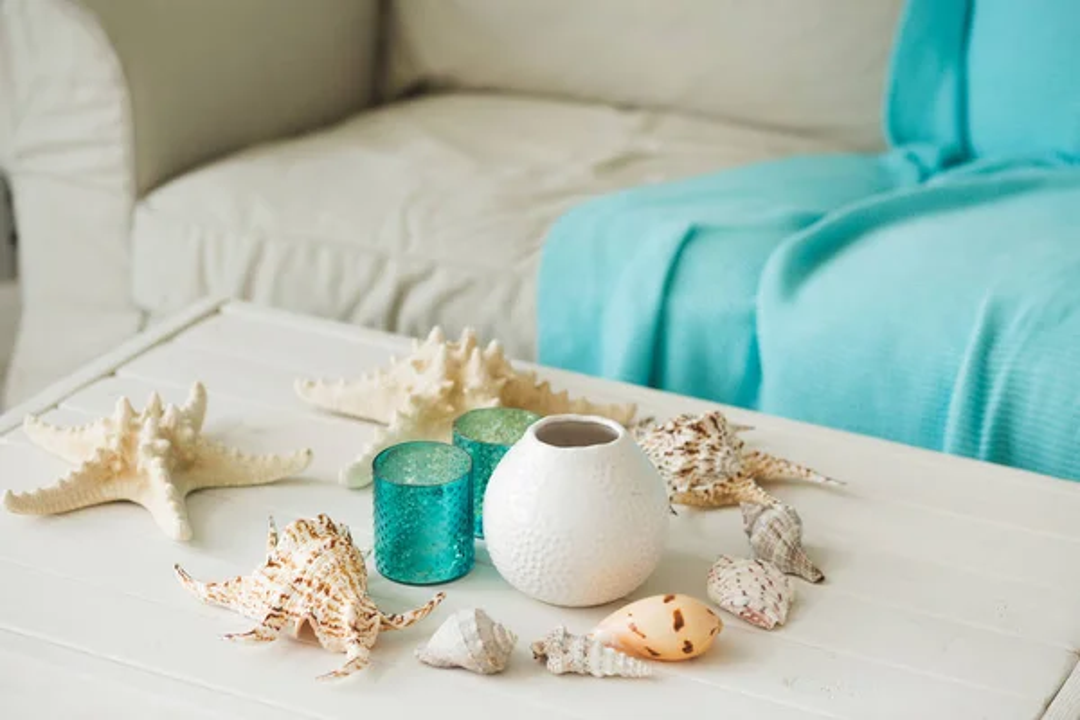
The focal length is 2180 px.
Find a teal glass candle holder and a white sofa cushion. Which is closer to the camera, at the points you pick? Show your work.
Teal glass candle holder: at (423, 513), depth ≈ 127.1 cm
White sofa cushion: at (414, 207), depth ≈ 183.5 cm
Comparison: 127.1 < 183.5
Closer: teal glass candle holder
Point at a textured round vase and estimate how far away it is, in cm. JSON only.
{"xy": [576, 512], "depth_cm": 122.1}
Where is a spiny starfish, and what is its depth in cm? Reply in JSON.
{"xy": [440, 393], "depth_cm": 141.1}
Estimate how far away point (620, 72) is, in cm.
214.4
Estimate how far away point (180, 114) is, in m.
1.937
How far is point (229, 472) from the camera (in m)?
1.372
